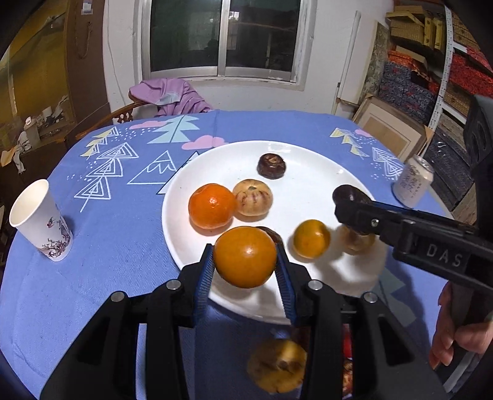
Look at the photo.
Query: Can you estimate how wide the small dark fruit at [271, 166] actually is (millimetres)? Tell me briefly.
Result: Just about 40 mm.
Query: Find the depth of the white plate at [308, 157]. (in millimetres) Answer in a sentence.
Result: It's roughly 278 mm from the lens.
Query: Where along the depth axis is the blue tablecloth at [92, 292], counting from the camera (millimetres)? Tell me briefly.
Result: 131 mm, roughly.
Query: The small dark fruit at [271, 166] and the tan fruit at [253, 197]: which one is nearer to the camera? Answer in a sentence.
Result: That would be the tan fruit.
